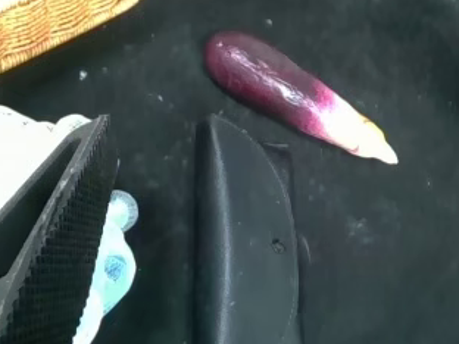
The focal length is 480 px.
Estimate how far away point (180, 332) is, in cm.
28.9
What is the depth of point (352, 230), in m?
0.349
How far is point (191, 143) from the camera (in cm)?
34.3
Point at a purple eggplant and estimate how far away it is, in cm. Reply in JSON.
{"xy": [253, 71], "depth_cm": 34.5}
